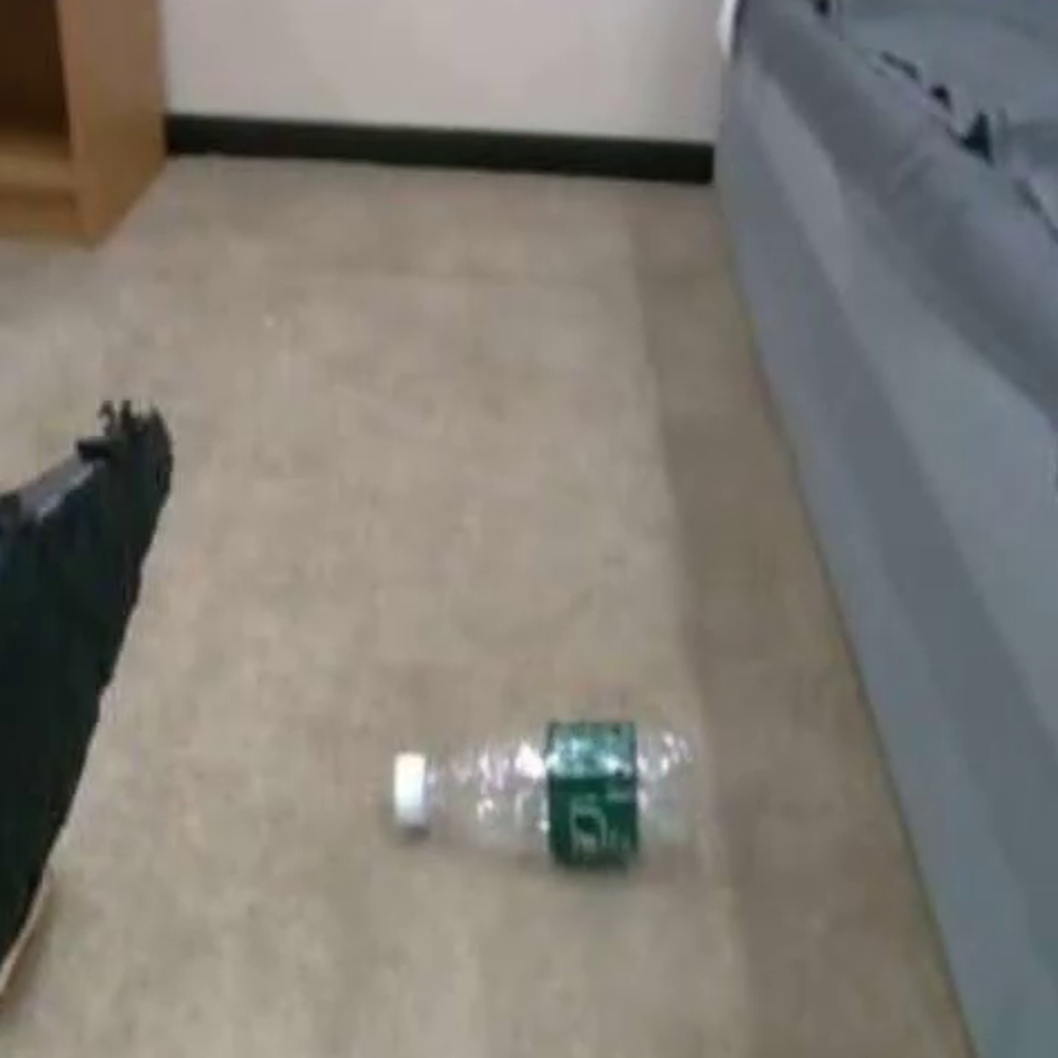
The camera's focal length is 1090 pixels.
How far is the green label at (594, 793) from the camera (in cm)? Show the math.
Physical size ~ 5.1 cm
Endpoints: (549, 795), (637, 792)
Size in pixels = sqrt((637 - 549)**2 + (795 - 792)**2) = 88 px
Distance = focal length * physical size / size in pixels = 1090 * 5.1 / 88 = 63.2 cm
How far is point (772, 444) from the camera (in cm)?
107.7
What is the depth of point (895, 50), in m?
0.82
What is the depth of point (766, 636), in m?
0.85
